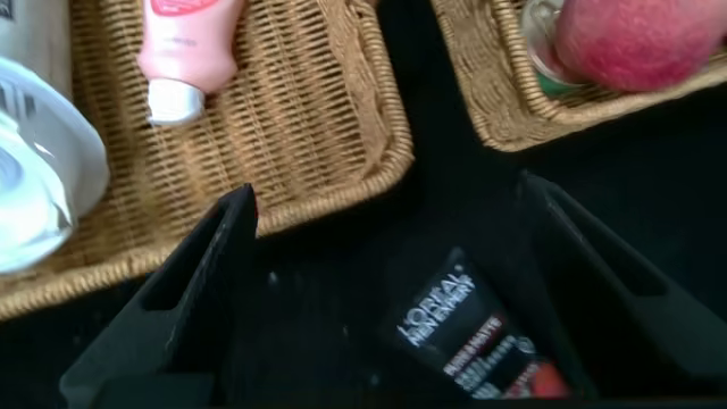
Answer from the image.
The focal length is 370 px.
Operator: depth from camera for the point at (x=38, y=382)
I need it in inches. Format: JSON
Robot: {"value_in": 8.1}
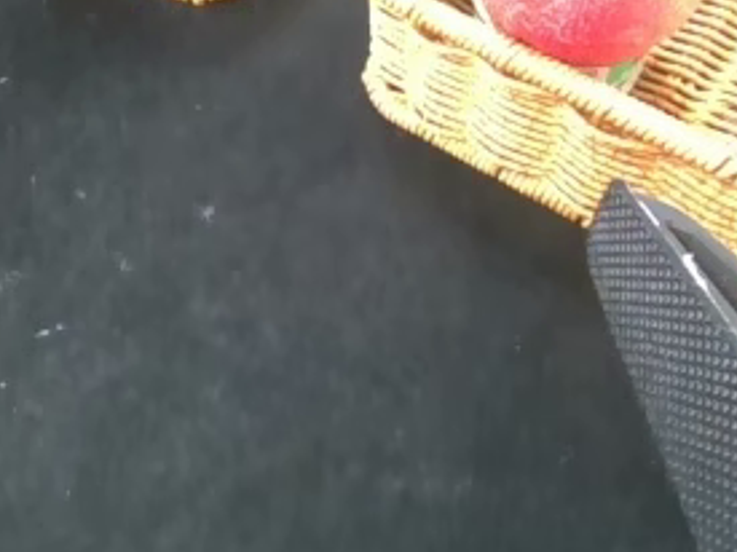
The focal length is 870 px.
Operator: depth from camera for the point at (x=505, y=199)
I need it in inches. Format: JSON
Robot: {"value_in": 12.6}
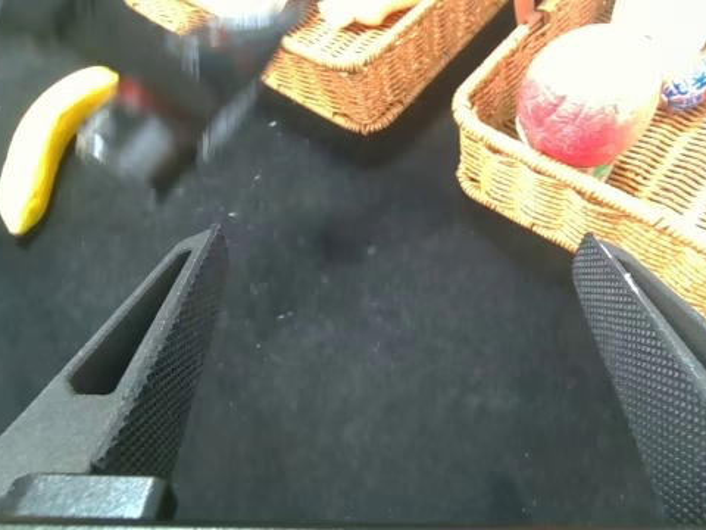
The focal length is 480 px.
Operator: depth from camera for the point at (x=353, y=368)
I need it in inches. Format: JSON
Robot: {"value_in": 11.4}
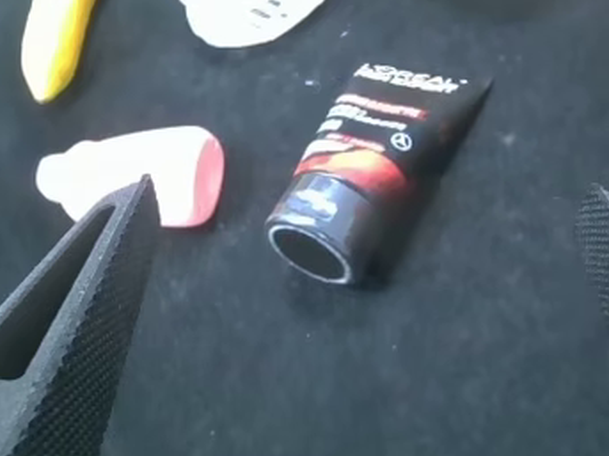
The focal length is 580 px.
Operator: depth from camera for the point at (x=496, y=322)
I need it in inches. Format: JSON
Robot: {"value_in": 9.5}
